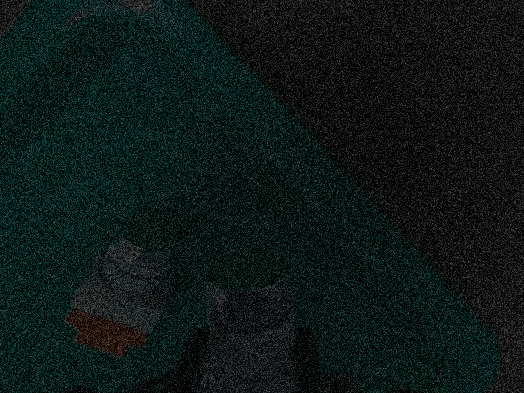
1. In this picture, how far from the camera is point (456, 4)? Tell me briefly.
Roughly 16.2 centimetres.
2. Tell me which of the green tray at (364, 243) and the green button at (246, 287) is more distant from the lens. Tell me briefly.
The green tray is further away.
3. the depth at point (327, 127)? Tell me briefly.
The camera is 18.5 centimetres from point (327, 127).
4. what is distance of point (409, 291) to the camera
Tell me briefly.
Roughly 19.6 centimetres.
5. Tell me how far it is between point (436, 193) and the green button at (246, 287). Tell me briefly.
I'd say 11.8 centimetres.
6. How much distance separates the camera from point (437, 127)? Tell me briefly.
It's 18.6 centimetres away.
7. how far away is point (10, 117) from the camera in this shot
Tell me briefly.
That's 16.1 centimetres.
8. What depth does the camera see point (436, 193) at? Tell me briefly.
Roughly 20.1 centimetres from the viewpoint.
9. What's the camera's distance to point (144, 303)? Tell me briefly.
19.0 centimetres, roughly.
